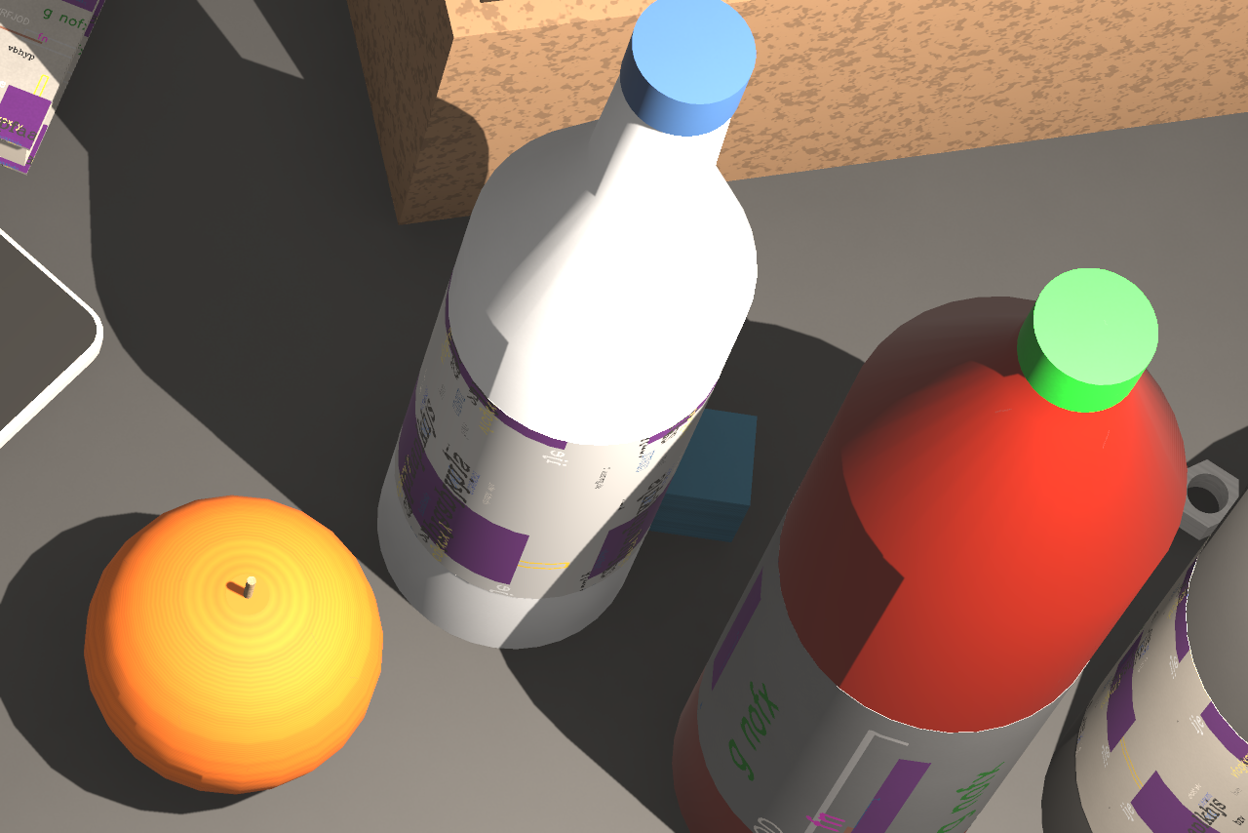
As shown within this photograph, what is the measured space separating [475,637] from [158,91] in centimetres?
19.7

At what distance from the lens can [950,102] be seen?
1.490 m

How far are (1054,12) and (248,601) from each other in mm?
301

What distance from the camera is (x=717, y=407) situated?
147.6cm

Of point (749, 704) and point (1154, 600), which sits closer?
point (749, 704)

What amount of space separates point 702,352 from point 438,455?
0.112 m

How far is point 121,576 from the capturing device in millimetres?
1357

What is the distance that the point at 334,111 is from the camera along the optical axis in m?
1.493

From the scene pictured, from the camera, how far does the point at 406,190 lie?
146.4 centimetres

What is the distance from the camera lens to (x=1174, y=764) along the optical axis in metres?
1.330

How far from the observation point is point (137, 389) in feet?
4.744

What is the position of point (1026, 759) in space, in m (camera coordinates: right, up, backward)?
(0.117, -0.100, -1.447)

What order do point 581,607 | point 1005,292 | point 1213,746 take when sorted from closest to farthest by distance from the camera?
point 1213,746
point 581,607
point 1005,292

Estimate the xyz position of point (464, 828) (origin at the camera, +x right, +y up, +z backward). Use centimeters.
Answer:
(-4.5, -11.7, -140.9)

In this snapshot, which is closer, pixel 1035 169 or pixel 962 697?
pixel 962 697

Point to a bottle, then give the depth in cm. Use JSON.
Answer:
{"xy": [941, 569], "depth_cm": 120.1}

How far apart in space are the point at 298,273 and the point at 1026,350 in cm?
36.6

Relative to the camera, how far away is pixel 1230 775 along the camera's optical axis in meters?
1.309
